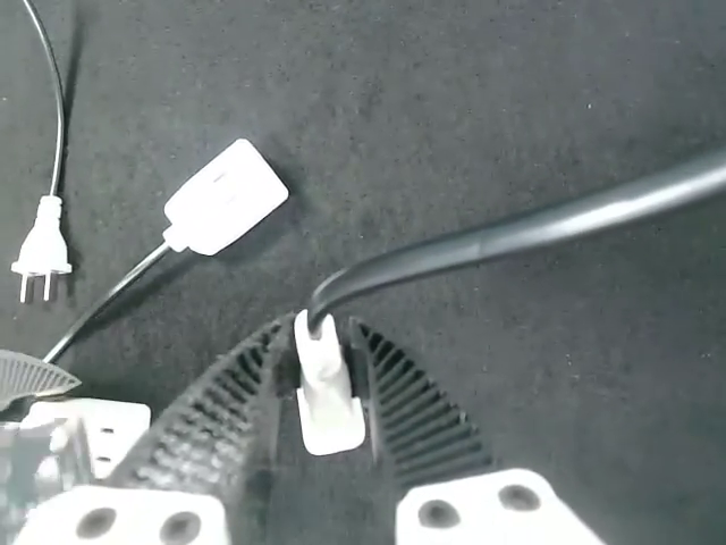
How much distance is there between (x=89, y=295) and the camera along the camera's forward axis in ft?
0.817

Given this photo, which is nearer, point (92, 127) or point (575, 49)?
point (575, 49)

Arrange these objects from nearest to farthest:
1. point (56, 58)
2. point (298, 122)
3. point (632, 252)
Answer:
1. point (632, 252)
2. point (298, 122)
3. point (56, 58)

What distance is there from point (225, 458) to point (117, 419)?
6.18 inches

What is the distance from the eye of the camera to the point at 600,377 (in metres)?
0.208

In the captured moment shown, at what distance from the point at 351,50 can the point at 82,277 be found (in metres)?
0.169

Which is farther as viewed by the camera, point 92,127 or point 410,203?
point 92,127

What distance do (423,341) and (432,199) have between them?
0.063 meters

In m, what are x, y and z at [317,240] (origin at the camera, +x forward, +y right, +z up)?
(0.236, -0.018, 0.011)

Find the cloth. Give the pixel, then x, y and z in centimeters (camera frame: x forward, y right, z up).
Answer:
(511, 112), at (22.8, 6.8, 6.7)

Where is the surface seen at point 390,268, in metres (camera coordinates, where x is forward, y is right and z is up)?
(0.085, 0.006, -0.001)

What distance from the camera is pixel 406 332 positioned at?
224 millimetres

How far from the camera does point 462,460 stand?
0.085 metres

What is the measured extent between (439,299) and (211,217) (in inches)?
4.09

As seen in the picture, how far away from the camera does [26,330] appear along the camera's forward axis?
25.2cm

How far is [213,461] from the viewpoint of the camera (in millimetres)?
84

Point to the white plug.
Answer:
(329, 403)

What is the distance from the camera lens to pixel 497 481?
0.259 ft

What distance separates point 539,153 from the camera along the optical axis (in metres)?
0.224
